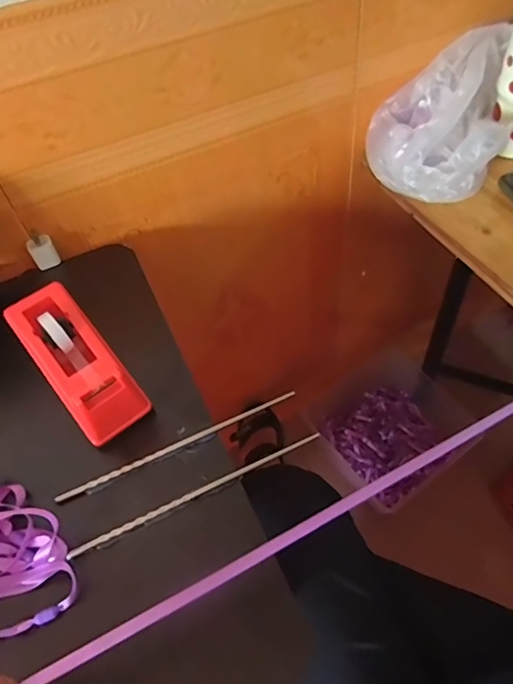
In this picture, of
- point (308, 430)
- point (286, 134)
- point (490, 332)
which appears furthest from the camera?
point (490, 332)

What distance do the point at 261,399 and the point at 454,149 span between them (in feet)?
1.981

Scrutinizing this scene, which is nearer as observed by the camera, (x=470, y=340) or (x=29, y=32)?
(x=29, y=32)

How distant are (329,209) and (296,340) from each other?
12.48 inches

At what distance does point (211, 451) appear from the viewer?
0.442 metres

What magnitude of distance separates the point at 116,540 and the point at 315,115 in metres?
0.564

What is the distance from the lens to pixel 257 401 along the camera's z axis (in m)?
1.029

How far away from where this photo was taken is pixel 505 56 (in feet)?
2.021

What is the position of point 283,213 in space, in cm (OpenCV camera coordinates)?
(4.4, -19.9, 76.3)

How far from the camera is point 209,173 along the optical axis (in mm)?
651

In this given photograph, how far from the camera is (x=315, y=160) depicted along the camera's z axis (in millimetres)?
707

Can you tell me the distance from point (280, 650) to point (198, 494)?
0.129m

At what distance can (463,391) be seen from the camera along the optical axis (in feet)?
3.733

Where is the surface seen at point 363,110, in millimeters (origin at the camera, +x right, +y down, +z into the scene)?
(169, -365, 766)

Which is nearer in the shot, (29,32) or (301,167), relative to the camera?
(29,32)

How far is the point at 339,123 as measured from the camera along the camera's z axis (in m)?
0.679

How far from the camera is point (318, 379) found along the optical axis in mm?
1171

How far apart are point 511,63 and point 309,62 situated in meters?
0.247

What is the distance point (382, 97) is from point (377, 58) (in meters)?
0.058

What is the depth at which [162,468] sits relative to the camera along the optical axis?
437 millimetres

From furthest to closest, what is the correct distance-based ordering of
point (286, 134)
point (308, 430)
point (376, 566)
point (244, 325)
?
point (308, 430) > point (244, 325) > point (286, 134) > point (376, 566)

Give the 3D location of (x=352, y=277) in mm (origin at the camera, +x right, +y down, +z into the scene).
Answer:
(192, -129, 975)

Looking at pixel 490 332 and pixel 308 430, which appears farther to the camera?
pixel 490 332
